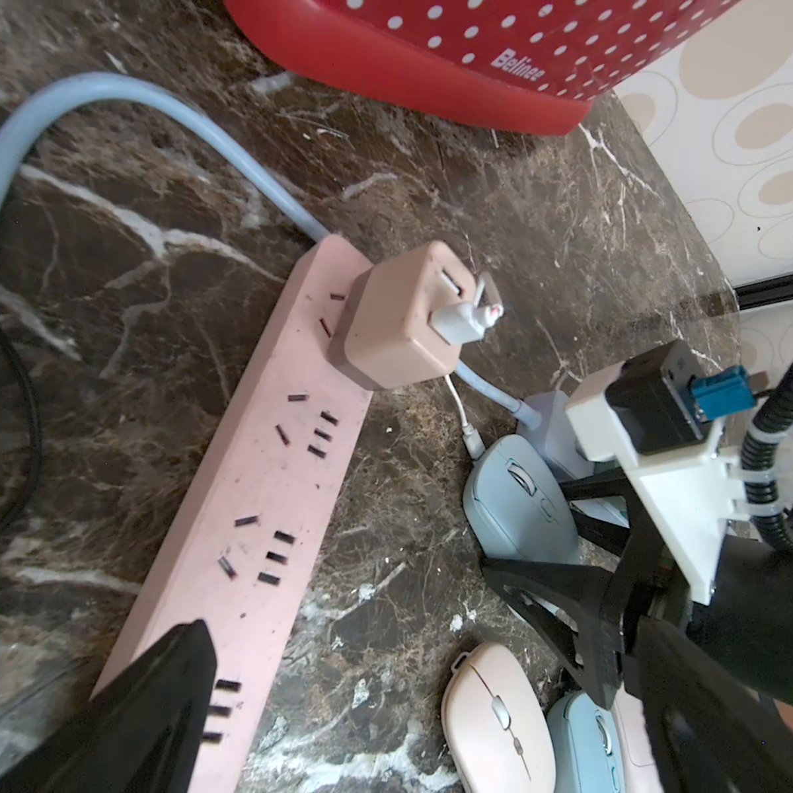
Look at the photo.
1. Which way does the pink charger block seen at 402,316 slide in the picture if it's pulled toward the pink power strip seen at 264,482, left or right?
left
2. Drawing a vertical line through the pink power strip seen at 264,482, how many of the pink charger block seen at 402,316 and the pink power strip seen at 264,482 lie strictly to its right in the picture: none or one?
one
